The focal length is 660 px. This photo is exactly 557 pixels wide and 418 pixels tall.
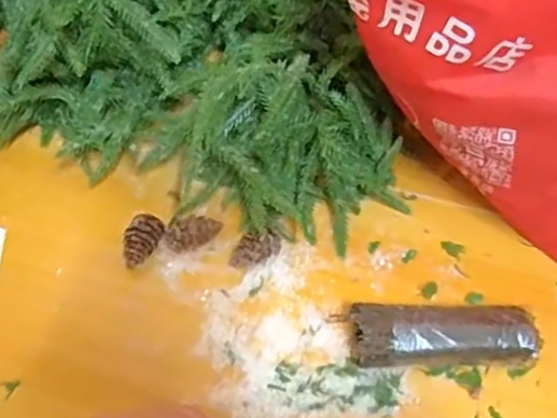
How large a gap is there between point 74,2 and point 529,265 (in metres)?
0.351

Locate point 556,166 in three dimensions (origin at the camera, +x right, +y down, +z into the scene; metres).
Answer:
(0.165, -0.025, 0.394)

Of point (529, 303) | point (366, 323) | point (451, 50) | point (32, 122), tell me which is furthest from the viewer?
point (32, 122)

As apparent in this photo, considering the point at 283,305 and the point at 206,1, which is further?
the point at 206,1

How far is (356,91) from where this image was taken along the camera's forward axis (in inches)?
17.87

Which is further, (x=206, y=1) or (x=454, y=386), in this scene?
(x=206, y=1)

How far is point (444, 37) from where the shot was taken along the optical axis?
34.6 centimetres

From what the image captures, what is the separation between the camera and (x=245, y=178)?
1.383 feet

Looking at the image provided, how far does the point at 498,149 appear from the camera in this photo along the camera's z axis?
39.6 cm

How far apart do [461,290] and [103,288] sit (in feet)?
0.768

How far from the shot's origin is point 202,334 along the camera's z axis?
0.410 meters

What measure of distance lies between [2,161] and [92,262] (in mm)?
113

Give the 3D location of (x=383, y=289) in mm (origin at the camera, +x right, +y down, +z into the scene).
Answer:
(69, 53, 439)

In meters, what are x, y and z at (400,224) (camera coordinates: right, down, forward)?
(0.086, 0.011, 0.466)

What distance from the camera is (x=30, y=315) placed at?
1.363ft

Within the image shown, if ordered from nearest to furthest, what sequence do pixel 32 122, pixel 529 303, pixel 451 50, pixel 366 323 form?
pixel 451 50
pixel 366 323
pixel 529 303
pixel 32 122

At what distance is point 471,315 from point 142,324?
201mm

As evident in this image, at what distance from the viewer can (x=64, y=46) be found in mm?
431

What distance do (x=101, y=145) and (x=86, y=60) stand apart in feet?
0.194

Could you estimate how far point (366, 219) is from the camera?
0.465 metres

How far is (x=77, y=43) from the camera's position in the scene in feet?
1.433

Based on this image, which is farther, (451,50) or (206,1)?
(206,1)

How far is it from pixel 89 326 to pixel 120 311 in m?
0.020
